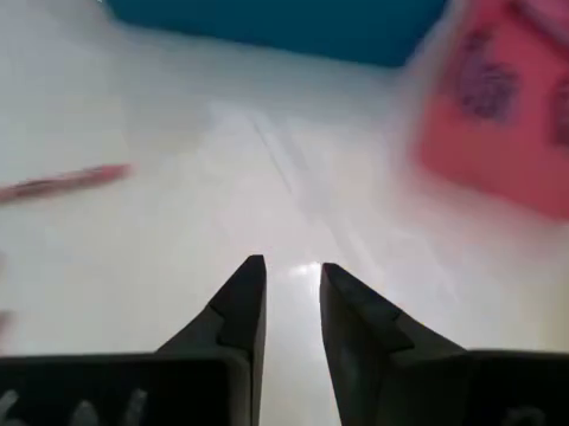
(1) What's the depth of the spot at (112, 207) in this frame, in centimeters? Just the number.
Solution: 23.6
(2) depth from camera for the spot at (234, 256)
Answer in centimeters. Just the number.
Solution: 22.2
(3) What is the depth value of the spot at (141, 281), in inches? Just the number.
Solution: 8.5
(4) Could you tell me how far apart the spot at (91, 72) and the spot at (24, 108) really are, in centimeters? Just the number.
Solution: 5.5
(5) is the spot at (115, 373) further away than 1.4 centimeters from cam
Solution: Yes.
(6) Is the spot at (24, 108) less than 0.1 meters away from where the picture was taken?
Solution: No.
